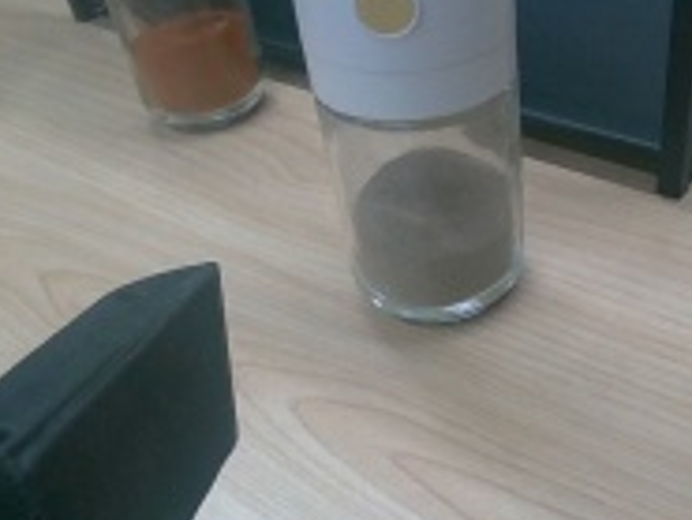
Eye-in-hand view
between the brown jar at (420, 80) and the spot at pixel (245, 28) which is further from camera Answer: spot at pixel (245, 28)
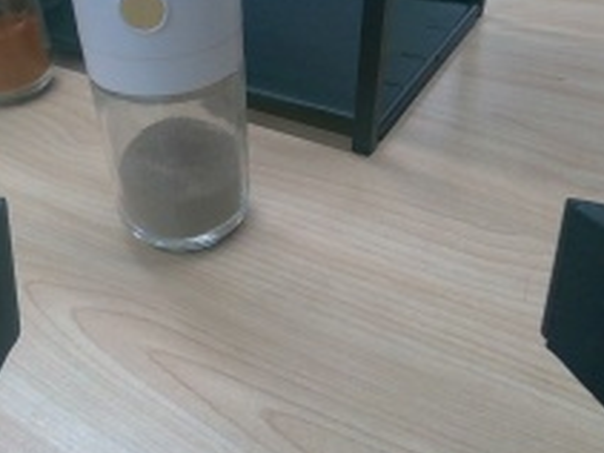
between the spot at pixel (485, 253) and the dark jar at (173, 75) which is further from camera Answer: spot at pixel (485, 253)
